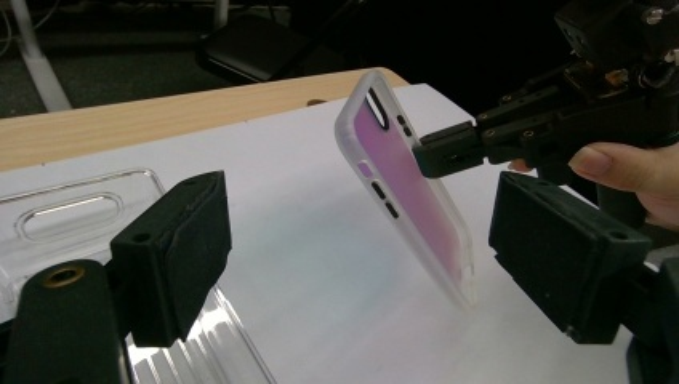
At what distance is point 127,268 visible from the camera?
2.71 inches

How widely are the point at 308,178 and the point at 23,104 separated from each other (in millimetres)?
1293

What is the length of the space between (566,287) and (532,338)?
303 mm

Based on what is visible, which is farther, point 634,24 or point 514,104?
point 514,104

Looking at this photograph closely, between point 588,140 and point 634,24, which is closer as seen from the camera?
point 634,24

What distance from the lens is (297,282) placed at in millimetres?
291

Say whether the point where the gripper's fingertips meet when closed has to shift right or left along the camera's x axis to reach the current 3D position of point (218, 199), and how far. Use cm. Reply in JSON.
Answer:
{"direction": "left", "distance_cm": 4.4}

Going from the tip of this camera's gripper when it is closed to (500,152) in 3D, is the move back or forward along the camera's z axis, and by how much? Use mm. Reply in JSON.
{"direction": "forward", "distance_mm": 86}

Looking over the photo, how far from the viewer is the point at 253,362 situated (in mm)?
238

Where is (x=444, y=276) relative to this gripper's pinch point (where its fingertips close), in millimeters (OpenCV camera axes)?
(47, 39, 74)

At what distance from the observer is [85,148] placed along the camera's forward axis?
341 mm

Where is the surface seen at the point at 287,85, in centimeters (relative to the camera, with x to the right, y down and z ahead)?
(-7.8, -16.5, 54.3)

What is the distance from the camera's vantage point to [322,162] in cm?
40.9

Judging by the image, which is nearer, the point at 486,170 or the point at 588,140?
the point at 588,140

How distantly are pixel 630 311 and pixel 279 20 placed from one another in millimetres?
2295

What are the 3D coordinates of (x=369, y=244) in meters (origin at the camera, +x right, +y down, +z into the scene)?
(0.031, 0.052, 0.343)

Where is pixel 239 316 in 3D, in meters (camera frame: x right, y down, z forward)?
(-0.073, 0.093, 0.257)

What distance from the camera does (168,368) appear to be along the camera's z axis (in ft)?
0.72

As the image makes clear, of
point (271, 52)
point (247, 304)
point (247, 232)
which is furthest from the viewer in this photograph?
point (271, 52)

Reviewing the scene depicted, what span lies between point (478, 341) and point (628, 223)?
0.501 feet

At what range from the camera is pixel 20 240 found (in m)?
0.24

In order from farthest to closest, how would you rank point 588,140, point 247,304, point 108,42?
point 108,42
point 247,304
point 588,140

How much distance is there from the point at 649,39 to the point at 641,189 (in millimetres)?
72

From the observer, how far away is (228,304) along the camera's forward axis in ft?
0.84

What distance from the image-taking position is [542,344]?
32.1 cm

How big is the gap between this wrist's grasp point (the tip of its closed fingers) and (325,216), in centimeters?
24.1

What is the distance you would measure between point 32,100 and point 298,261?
1.37 m
